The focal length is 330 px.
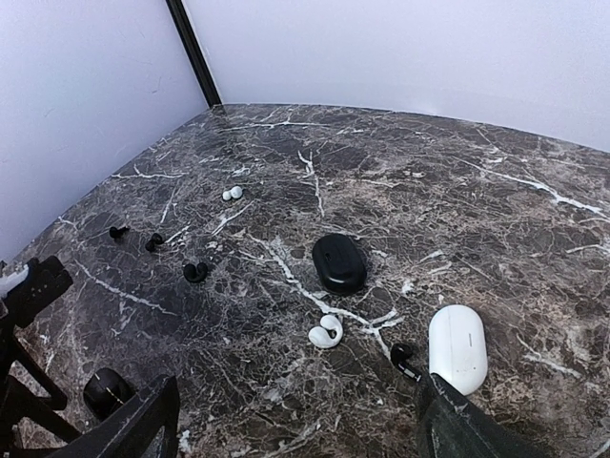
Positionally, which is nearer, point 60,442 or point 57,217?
point 60,442

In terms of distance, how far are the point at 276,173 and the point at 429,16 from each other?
13.23 inches

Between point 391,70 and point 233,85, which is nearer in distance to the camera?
point 391,70

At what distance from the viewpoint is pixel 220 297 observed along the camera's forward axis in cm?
30.8

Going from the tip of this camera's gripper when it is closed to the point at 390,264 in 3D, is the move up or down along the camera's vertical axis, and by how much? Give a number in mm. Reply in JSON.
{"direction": "up", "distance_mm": 21}

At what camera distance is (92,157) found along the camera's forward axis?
682mm

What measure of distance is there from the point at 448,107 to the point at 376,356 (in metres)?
0.430

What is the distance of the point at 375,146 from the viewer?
44.0 centimetres

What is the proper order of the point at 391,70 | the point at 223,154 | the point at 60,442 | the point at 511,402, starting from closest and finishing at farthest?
the point at 511,402 < the point at 60,442 < the point at 391,70 < the point at 223,154

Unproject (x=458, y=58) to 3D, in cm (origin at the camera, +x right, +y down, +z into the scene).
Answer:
(24.7, -25.9, 40.6)

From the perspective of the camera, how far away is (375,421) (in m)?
0.186

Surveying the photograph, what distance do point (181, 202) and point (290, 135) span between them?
0.216m

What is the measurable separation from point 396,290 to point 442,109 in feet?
1.215

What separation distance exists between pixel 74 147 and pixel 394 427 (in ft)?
2.676

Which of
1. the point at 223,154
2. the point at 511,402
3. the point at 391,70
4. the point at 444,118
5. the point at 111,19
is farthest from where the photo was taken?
the point at 111,19

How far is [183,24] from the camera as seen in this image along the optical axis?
72.7 centimetres

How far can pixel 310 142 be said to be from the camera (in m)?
0.502

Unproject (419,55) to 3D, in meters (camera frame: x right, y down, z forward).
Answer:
(0.198, -0.277, 0.445)

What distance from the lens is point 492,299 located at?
224 millimetres

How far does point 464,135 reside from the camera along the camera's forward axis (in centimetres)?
40.4

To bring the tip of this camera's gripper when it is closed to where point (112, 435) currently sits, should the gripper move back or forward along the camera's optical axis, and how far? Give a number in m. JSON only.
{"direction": "back", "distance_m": 0.036}

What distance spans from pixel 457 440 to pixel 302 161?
0.423 meters

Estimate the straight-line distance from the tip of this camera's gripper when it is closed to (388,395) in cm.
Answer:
13.5

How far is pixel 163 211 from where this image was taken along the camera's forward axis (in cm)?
47.0

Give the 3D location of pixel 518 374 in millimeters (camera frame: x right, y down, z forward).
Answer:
(153, 99, 173)

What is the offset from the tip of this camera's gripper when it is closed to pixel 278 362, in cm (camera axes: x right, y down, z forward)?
(-1.3, 5.0, 14.6)

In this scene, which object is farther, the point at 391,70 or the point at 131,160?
the point at 131,160
